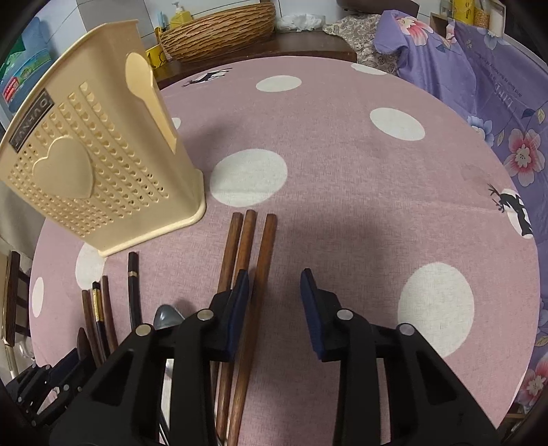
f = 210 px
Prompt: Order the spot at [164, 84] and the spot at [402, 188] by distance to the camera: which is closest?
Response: the spot at [402, 188]

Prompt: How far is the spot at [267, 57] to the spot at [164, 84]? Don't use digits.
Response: twelve inches

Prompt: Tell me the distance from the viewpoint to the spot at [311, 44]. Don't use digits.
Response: sixteen inches

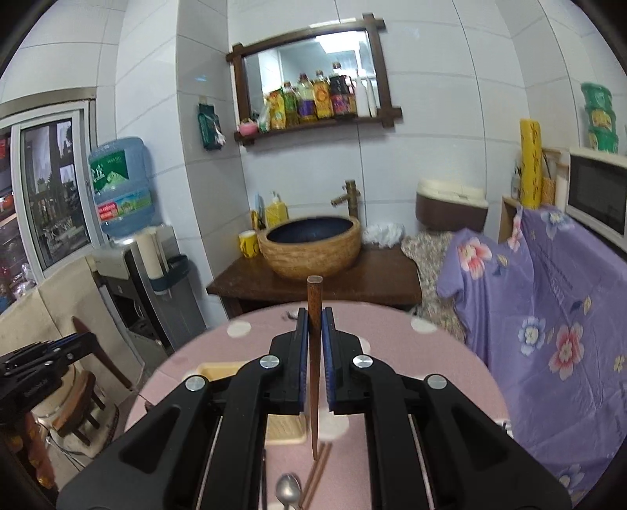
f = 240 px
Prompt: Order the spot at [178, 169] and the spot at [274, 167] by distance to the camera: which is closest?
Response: the spot at [178, 169]

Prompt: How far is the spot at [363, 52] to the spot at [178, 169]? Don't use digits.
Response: thirty-seven inches

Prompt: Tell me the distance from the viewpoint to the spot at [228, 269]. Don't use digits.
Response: forty inches

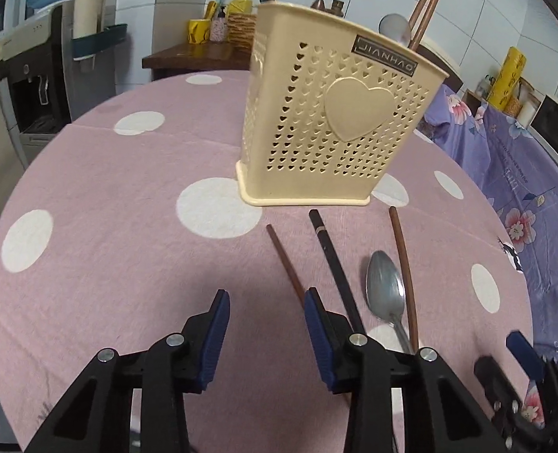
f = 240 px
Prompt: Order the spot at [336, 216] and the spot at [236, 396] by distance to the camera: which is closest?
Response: the spot at [236, 396]

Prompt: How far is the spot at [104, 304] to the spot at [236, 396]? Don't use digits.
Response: four inches

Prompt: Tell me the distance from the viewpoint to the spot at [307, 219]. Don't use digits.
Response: eight inches

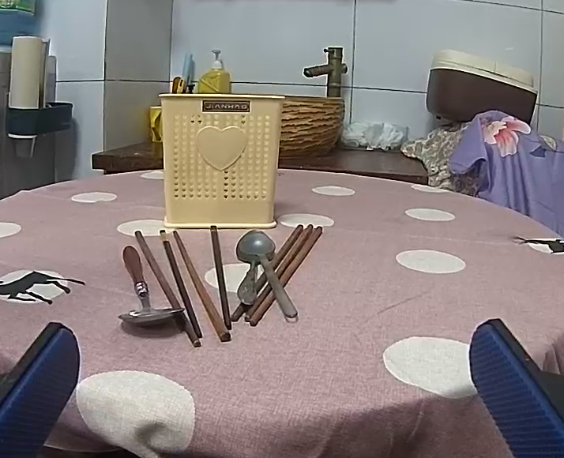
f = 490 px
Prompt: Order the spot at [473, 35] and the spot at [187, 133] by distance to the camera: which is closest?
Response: the spot at [187, 133]

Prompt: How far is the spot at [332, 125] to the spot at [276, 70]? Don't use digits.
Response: sixteen inches

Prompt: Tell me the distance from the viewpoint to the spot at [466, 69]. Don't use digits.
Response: forty-five inches

